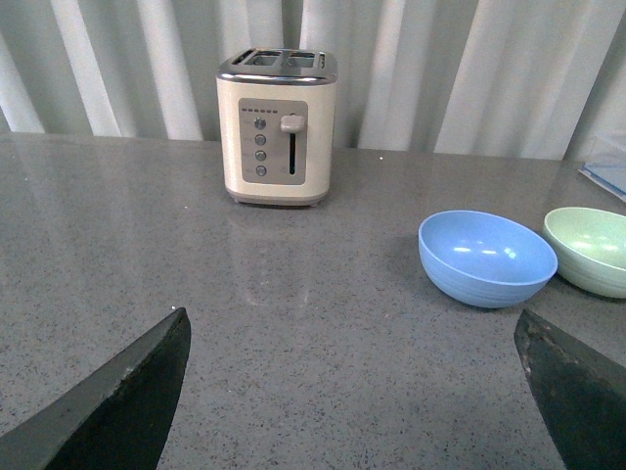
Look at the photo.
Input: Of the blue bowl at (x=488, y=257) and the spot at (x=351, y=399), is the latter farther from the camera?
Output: Nope.
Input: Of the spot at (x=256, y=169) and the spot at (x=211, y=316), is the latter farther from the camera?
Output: Nope.
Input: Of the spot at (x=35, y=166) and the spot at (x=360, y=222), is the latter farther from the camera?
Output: Nope.
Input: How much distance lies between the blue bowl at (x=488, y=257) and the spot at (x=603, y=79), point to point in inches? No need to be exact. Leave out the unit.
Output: 21
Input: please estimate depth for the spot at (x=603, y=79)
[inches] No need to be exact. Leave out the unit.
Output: 28
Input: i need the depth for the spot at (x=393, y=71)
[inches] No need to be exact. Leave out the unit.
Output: 27
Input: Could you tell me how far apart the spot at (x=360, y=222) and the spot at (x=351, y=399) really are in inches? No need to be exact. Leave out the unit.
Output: 11
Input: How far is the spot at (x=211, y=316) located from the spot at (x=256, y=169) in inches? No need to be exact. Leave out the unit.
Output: 9
